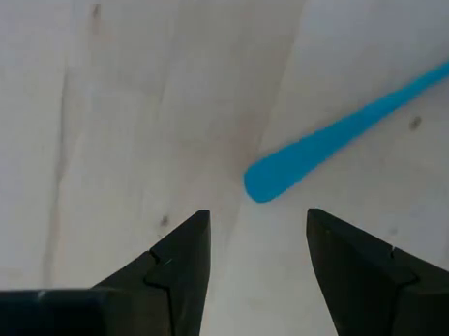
Approach-axis distance from fingertips to the slim blue plastic utensil handle seen at (355, 128), please. I need it in cm. Reply in plain English.
Answer: It's 2.7 centimetres.
Operator question: how far should I jog the arm left/right and up/down to center on the slim blue plastic utensil handle seen at (355, 128)? I need it in cm. Reply in plain English.
Answer: Needs 4.1 centimetres right and 2.6 centimetres up to point at the slim blue plastic utensil handle seen at (355, 128).
